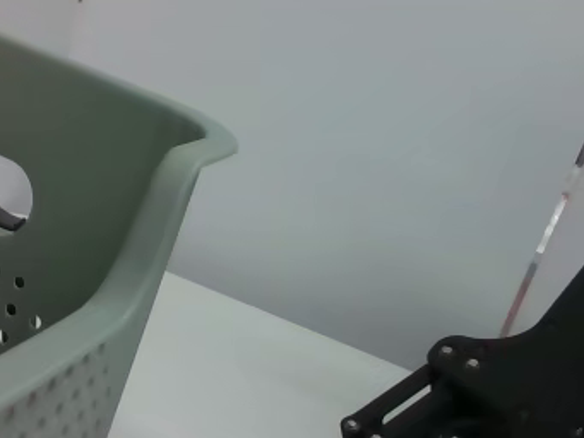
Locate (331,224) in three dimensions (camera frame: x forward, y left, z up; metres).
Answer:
(0.798, -0.030, -0.005)

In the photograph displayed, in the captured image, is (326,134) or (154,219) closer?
(154,219)

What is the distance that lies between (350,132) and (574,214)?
173 mm

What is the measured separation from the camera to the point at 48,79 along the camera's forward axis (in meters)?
0.332

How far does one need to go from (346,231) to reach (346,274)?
1.33 inches

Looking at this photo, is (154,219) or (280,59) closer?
(154,219)

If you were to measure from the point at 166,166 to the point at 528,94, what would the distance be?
553 mm

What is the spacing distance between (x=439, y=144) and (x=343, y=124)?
7.2 centimetres

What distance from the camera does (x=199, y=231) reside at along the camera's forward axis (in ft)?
2.673

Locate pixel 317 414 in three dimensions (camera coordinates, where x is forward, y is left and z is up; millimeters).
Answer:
(618, -15, -117)

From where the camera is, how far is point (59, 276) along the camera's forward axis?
0.336m

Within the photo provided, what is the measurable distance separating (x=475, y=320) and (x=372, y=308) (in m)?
0.078

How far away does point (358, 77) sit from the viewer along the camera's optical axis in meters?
0.775

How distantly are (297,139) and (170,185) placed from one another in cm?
54.8

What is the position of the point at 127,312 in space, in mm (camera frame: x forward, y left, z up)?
(238, 38, -21)

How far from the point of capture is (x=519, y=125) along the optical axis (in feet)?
2.507

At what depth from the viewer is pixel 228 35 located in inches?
30.81

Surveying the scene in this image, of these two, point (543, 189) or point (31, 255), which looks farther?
point (543, 189)

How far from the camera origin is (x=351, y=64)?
773 mm

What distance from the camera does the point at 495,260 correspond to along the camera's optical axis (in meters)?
0.785

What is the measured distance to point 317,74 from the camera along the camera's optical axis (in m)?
0.779

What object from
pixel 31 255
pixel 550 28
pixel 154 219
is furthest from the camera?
pixel 550 28

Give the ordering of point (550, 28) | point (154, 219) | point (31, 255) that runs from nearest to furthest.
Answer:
1. point (154, 219)
2. point (31, 255)
3. point (550, 28)
